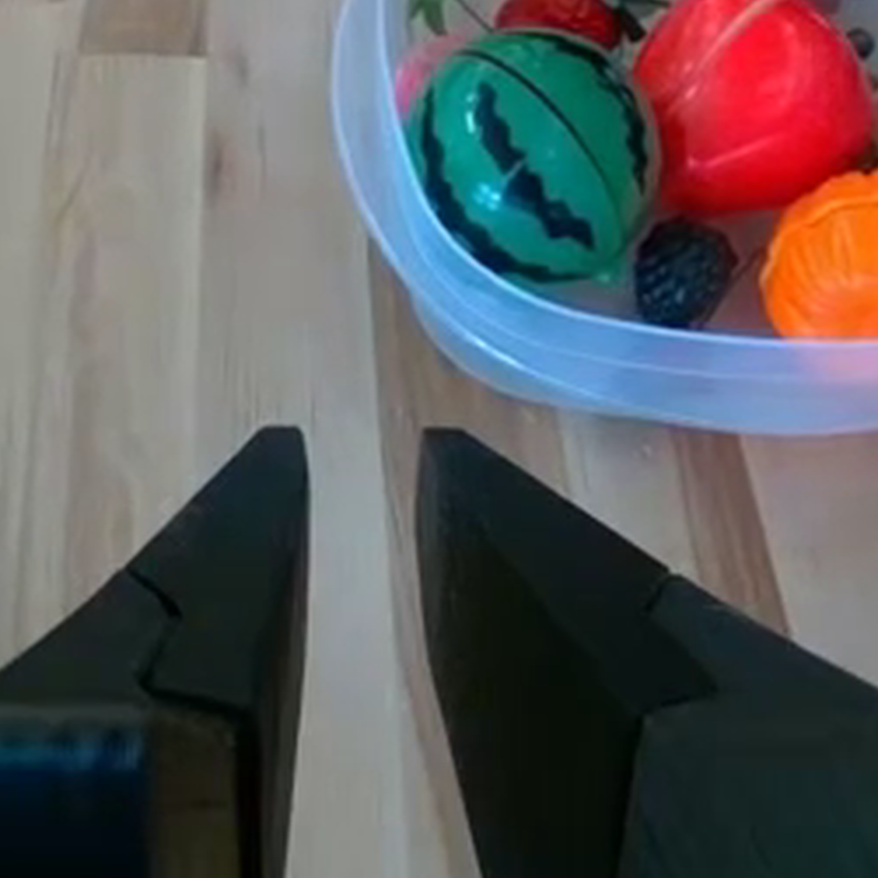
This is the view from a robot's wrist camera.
**Question:** Suppose the red tomato at (750,92) and the green striped ball trade spots. Would the red tomato at (750,92) then be the one farther right in the image?
**Answer:** no

**Question:** Which direction, as seen by the camera, would carry the red tomato at (750,92) toward the green striped ball rather than away from it: right or left?
**Answer:** left

